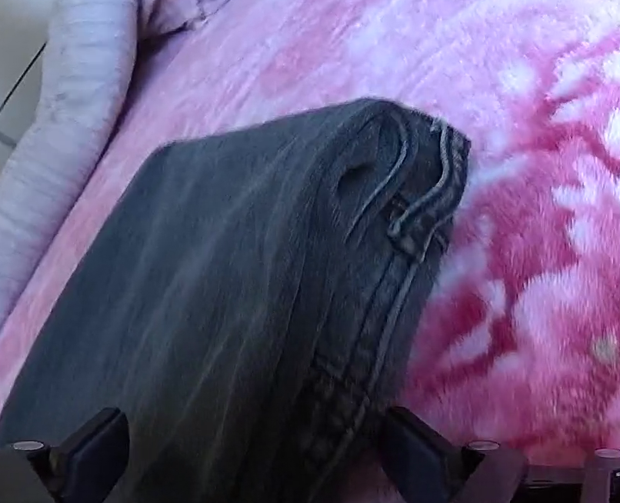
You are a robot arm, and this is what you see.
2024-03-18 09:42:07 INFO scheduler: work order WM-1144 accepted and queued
Operator: What's the distance from my viewpoint to the pink flowered blanket at (x=595, y=131)? [millimetres]
Robot: The camera is 173 millimeters from the pink flowered blanket at (x=595, y=131).
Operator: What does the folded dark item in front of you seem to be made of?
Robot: Denim fabric
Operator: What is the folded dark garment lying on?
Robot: The folded dark garment is lying on a pink fuzzy blanket.
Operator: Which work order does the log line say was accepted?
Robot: The log line says work order WM-1144 was accepted.
Operator: Which one is more distant from the lens: the surface at (x=525, y=66) or the white bolster at (x=89, y=8)?
Robot: The white bolster at (x=89, y=8), it's more distant.
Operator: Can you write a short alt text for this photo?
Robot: A folded dark garment with pale stitching lies on a fluffy patterned surface, with two dark gripper jaws at the bottom edge.
Operator: What's the distance to the surface at (x=13, y=489) from the camera position? [millimetres]
Robot: About 72 millimeters from the camera.
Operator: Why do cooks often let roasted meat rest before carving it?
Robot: Resting helps the meat hold on to its juices when it is cut.
